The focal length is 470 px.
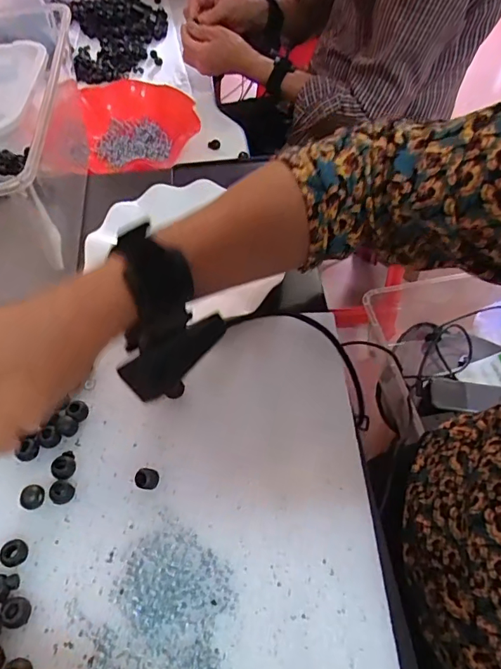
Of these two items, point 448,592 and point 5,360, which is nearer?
point 5,360

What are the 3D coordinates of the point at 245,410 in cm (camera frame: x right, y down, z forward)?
(-0.4, 5.7, 35.2)

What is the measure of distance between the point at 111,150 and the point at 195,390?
55.7 centimetres

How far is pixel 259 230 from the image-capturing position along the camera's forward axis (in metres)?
0.286

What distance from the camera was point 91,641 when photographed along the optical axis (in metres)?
0.267

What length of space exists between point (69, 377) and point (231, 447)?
0.139m

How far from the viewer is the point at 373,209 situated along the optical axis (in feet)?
1.046

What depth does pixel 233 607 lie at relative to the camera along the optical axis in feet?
0.903

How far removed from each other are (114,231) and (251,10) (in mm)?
755

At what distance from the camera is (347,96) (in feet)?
2.525

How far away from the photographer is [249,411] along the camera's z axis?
351 millimetres

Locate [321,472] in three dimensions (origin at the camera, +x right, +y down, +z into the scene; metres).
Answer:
(0.049, 0.095, 0.323)

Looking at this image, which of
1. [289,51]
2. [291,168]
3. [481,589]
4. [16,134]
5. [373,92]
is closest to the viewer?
[291,168]

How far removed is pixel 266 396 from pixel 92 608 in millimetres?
175

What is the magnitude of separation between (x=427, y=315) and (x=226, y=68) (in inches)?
25.21

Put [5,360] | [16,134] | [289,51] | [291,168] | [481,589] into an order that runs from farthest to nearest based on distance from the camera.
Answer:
[289,51]
[16,134]
[481,589]
[291,168]
[5,360]

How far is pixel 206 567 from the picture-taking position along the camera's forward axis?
285mm

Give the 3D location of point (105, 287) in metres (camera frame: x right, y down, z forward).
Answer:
(-0.074, -0.024, 0.239)

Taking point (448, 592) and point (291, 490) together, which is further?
point (448, 592)

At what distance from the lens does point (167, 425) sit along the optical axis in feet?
1.129

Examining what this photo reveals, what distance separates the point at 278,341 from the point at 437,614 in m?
0.253

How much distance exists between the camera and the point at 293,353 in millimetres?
370

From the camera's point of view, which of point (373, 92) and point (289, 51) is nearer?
point (373, 92)
